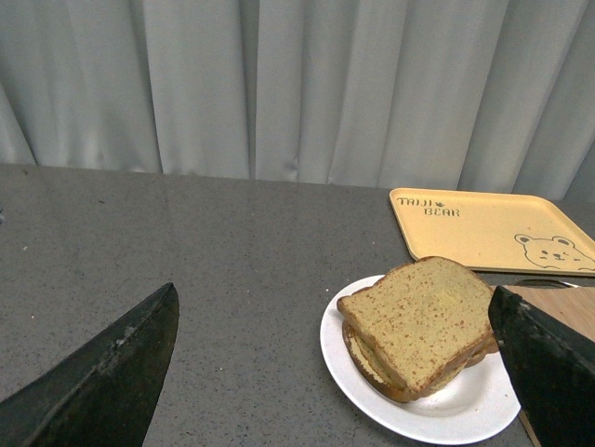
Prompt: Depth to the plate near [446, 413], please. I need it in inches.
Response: roughly 13.2 in

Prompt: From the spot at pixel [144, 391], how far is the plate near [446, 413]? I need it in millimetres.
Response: roughly 334 mm

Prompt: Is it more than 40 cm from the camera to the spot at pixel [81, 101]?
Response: yes

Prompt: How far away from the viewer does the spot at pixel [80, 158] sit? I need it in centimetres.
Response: roughly 74.6 cm

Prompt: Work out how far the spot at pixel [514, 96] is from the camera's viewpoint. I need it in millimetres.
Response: roughly 628 mm

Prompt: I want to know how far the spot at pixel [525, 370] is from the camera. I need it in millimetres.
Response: roughly 85 mm

